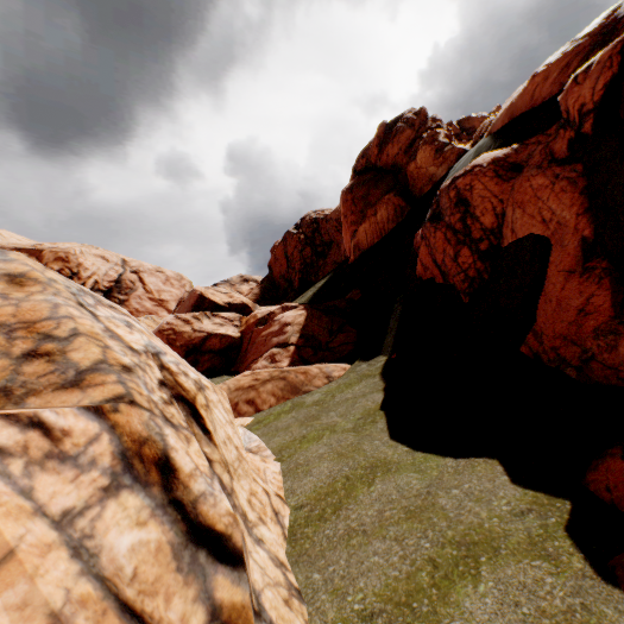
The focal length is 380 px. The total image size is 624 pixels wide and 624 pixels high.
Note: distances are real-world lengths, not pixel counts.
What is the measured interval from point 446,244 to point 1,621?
14683 millimetres

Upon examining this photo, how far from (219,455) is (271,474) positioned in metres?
3.05

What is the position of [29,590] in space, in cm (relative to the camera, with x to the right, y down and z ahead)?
(-196, 194, 273)

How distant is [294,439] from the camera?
11.5 metres

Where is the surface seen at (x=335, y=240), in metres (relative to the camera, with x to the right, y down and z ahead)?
(3.16, -9.17, 48.82)

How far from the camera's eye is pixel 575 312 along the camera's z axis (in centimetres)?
929

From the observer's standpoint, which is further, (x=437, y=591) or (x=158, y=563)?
(x=437, y=591)

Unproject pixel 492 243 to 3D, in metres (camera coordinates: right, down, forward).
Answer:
(6.38, -2.43, 13.11)

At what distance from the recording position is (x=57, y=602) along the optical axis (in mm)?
2758

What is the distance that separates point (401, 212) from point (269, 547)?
2605 centimetres

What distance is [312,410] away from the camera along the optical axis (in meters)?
13.6

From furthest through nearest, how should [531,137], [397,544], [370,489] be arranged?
1. [531,137]
2. [370,489]
3. [397,544]

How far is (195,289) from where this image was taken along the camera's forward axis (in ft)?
97.0

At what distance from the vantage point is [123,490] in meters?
3.95

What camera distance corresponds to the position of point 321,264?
48.1 metres

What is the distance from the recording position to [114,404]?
14.7 ft

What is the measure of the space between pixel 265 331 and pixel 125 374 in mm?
18246

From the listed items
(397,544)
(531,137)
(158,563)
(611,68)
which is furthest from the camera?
(531,137)

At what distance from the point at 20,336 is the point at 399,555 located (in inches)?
252

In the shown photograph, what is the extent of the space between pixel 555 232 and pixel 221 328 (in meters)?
20.8

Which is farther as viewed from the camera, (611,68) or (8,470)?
(611,68)

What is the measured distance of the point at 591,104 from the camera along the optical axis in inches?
406

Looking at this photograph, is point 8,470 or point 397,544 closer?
point 8,470
